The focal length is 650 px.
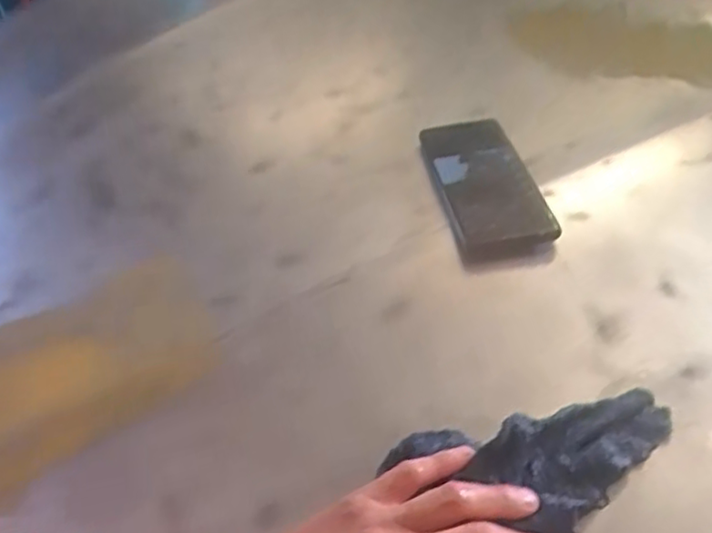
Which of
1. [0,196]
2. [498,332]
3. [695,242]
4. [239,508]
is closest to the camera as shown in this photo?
[239,508]

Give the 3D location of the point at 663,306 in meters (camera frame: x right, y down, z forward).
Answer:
(0.224, 0.029, 0.472)

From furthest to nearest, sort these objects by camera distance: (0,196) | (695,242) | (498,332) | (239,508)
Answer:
(0,196) > (695,242) > (498,332) > (239,508)

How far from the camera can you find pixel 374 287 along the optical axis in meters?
0.494

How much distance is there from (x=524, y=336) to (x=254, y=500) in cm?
21.4

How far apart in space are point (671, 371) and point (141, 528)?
1.172 feet

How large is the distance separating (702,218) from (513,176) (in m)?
0.157

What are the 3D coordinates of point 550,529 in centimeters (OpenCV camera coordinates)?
(10.7, 14.5, 35.7)

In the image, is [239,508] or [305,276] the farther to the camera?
[305,276]

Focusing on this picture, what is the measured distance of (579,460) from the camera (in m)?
0.387

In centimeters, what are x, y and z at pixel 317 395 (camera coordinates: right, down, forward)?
(-2.6, 8.7, 43.9)

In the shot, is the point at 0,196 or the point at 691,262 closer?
the point at 691,262

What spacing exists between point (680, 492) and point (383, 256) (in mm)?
256

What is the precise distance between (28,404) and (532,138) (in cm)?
48.5

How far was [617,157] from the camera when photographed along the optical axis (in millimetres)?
585

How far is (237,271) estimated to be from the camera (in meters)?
0.517

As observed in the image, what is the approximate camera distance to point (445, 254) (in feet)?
1.686

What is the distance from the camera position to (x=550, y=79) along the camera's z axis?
2.219 ft

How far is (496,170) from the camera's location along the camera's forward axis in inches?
22.03

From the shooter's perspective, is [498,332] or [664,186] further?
[664,186]

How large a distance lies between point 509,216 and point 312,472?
25.1 centimetres

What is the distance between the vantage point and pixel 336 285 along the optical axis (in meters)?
0.500

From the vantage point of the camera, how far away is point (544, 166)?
0.588 m
